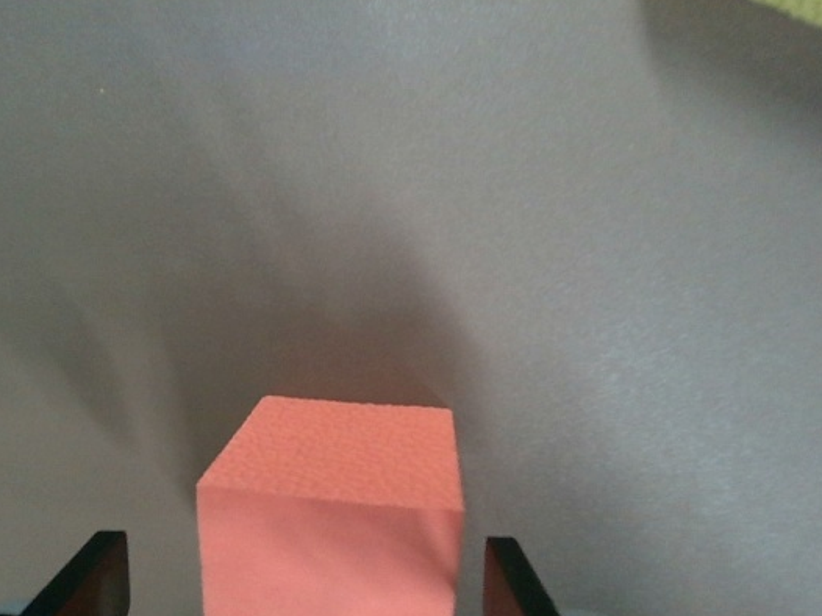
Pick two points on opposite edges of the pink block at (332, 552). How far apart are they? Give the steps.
Physical span ~ 5.8 cm
Edges: (202, 552), (458, 552)
Apparent span = 458 - 202 = 256 px
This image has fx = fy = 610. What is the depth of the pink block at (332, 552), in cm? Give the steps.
Distance = focal length * physical span / apparent span = 610 * 5.8 / 256 = 13.8 cm
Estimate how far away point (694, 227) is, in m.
0.165
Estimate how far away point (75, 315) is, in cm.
19.4
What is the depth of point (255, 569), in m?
0.139
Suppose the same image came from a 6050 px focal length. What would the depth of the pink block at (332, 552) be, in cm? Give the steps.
Distance = focal length * physical span / apparent span = 6050 * 5.8 / 256 = 137.1 cm
